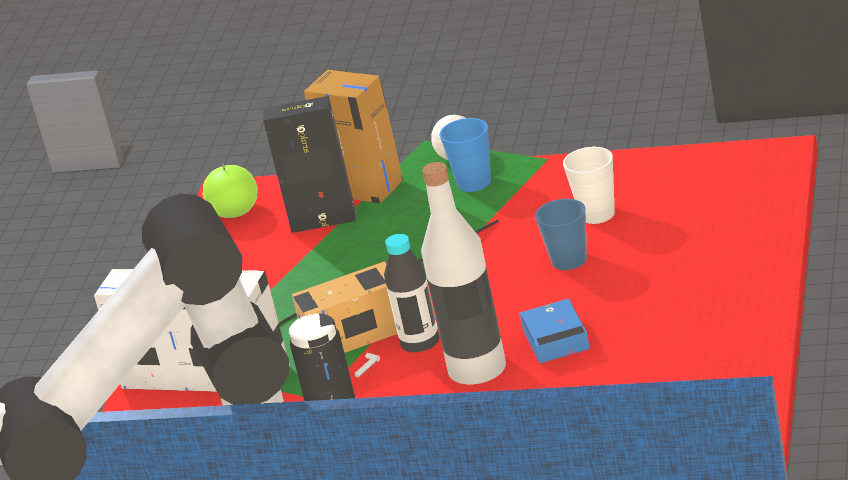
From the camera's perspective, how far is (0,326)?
18.077 feet

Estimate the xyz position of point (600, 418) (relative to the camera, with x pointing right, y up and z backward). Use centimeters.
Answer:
(20.3, -20.5, -315.6)

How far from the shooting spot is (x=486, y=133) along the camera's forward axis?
3867mm

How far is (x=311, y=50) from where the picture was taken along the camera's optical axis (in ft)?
20.605

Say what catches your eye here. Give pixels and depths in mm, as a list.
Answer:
- box (361, 132): 3864 mm

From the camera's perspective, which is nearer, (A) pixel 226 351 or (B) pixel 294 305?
(A) pixel 226 351

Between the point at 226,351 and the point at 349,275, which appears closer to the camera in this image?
the point at 226,351

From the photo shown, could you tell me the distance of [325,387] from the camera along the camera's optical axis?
342.7 cm

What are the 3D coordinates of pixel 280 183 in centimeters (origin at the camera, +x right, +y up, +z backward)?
(-20.2, 7.9, -385.6)

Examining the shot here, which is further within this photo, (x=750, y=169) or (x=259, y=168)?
(x=259, y=168)

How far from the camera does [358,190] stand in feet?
12.898

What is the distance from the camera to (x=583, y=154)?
148.58 inches

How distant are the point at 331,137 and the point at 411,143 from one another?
200.9 cm

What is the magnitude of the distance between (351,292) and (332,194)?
0.309m

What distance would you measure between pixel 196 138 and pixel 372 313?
2.485 m

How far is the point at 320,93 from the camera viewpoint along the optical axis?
3.864 meters

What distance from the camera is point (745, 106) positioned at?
562.3 centimetres

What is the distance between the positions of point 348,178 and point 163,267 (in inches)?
29.11
